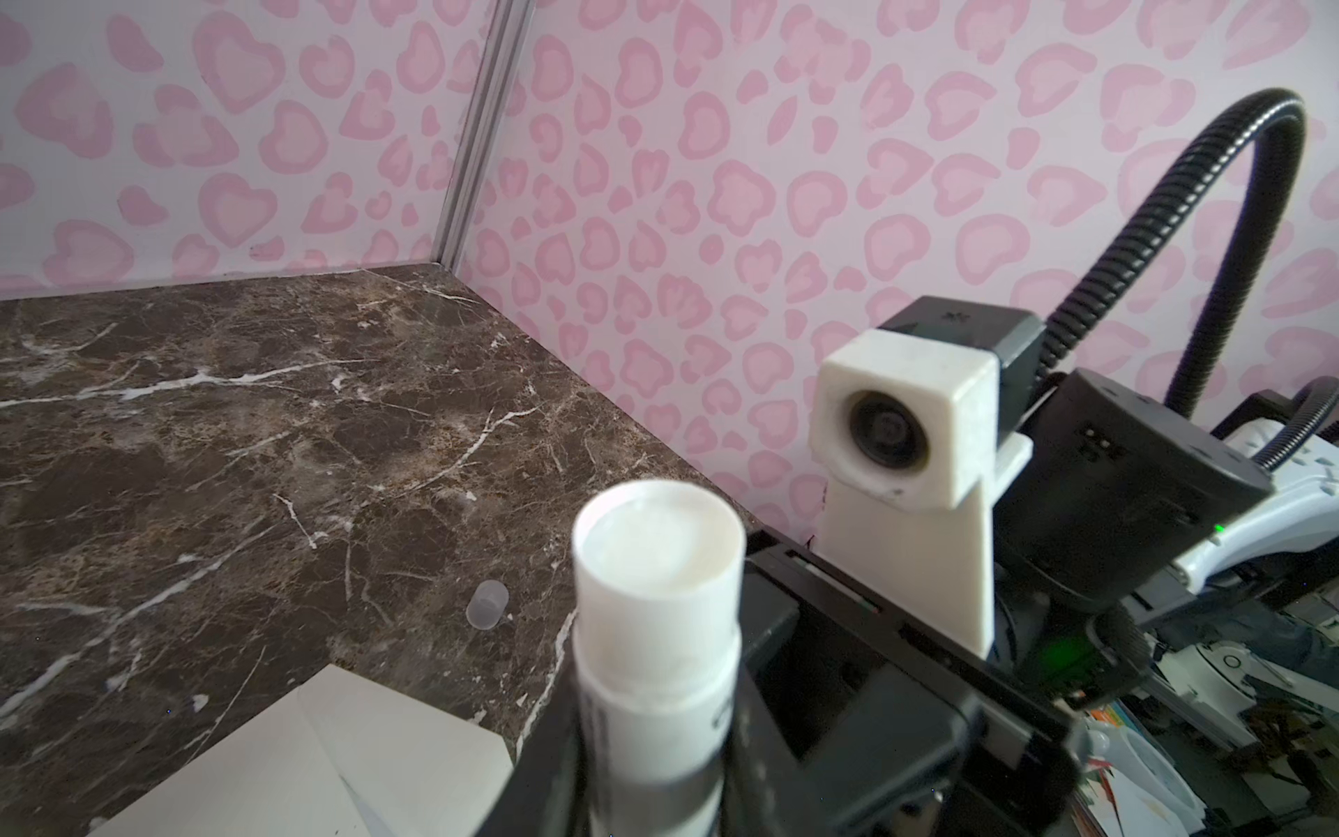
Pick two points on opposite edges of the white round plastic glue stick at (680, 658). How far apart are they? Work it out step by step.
Physical size ≈ 2.3 cm
Edge pixels: (574, 655), (739, 661)
Size in the image = sqrt((739 - 574)^2 + (661 - 655)^2) = 165 px
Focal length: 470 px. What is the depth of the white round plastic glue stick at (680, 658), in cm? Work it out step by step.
Distance from the camera = focal length * physical size / size in the image = 470 * 2.3 / 165 = 6.6 cm
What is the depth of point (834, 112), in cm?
55.1
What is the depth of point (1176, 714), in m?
0.92
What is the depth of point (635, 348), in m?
0.73
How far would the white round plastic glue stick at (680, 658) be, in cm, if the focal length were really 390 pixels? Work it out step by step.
Distance from the camera = focal length * physical size / size in the image = 390 * 2.3 / 165 = 5.4 cm
